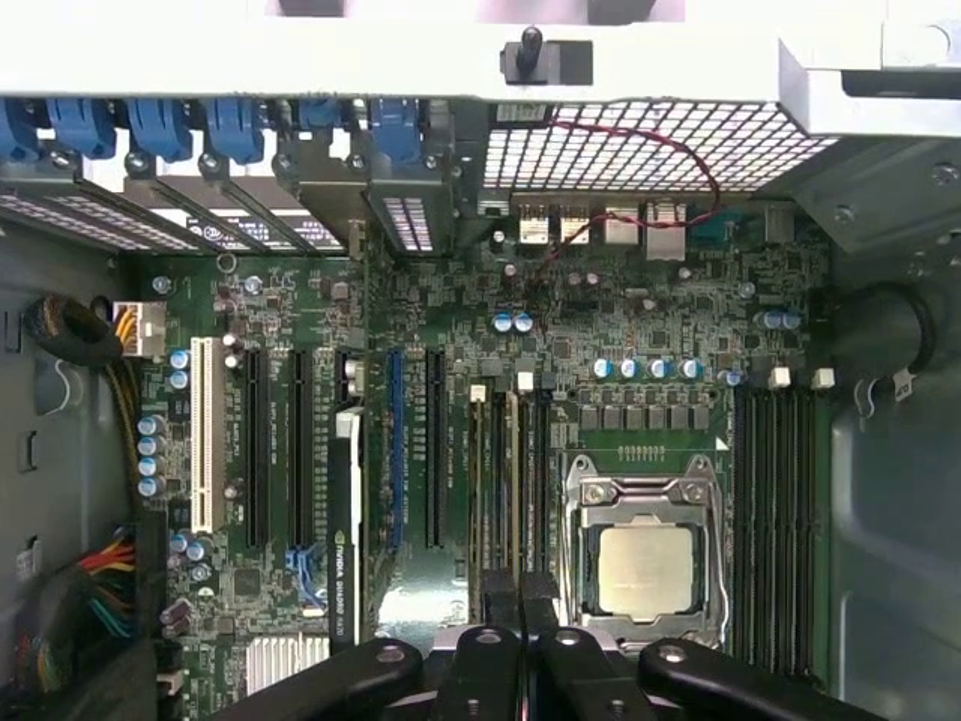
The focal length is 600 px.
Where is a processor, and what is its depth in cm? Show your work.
Position in the image: (646, 571)
Opposite edges: (647, 517), (647, 621)
Size in pixels = 621 - 517 = 104 px
Real size ≈ 4.8 cm
Distance = focal length · real size / size in pixels = 600 · 4.8 / 104 = 27.7 cm
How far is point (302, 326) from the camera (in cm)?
27.4
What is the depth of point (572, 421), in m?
0.277
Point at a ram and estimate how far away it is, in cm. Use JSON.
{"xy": [478, 482], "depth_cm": 27.4}
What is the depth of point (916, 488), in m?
0.233
